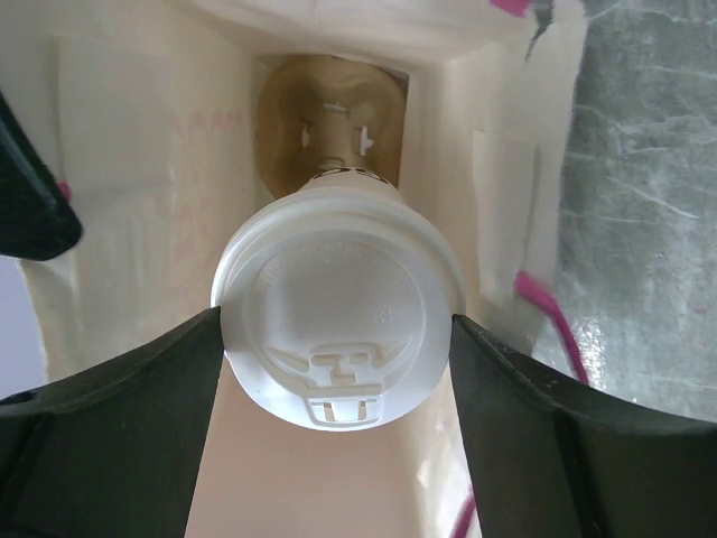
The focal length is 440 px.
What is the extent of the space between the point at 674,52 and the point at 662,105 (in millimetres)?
28

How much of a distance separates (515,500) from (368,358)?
6.8 cm

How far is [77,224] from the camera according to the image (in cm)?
11.2

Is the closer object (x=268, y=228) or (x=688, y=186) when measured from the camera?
(x=268, y=228)

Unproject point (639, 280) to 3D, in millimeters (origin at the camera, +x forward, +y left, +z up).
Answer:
(272, -177, -6)

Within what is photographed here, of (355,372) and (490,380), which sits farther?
(355,372)

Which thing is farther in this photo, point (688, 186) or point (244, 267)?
point (688, 186)

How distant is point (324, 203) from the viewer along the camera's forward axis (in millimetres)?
134

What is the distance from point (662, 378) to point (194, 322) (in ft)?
0.948

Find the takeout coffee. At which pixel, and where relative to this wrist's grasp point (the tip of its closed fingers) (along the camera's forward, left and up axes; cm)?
[336,304], offset (-0.9, 0.1, 0.7)

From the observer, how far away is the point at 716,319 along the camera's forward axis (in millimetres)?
254

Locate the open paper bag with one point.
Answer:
(123, 202)

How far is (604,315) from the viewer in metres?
0.289

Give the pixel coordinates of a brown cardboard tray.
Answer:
(331, 123)

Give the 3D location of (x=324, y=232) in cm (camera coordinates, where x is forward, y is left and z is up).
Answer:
(13.2, 1.0, 1.2)

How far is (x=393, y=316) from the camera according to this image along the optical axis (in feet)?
0.464

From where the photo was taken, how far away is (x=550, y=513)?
0.074 meters

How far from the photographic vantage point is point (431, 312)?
0.140 metres

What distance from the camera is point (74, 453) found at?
0.221 feet
